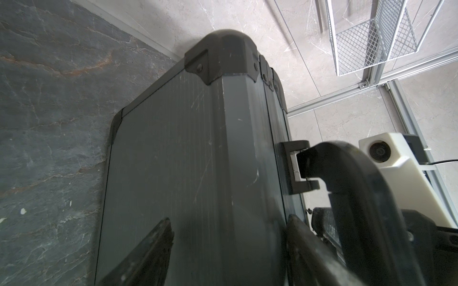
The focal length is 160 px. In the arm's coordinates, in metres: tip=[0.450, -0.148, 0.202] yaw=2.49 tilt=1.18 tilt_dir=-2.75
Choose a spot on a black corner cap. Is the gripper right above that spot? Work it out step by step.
Black corner cap: pixel (225, 53)
Where the gripper would land: (228, 228)
Offset right in the image ≈ -0.027 m
Offset up in the image ≈ 0.100 m
Image right, in the arm's axes = (cos(yaw), sin(yaw)) = (cos(2.49), sin(2.49)) = (-0.795, 0.606)
Image up, in the arm's axes = (-sin(yaw), cos(yaw)) = (-0.606, -0.795)
Move = offset right × image right + offset up × image up = -0.027 × (-0.795, 0.606) + 0.100 × (-0.606, -0.795) = (-0.039, -0.096) m
Target = tip + move = (0.450, -0.148) + (-0.039, -0.096) = (0.411, -0.244) m
Distance to move = √((-0.039)² + (-0.096)²) = 0.104 m
Lined up (within 0.02 m)? 0.104 ≥ 0.02, so no
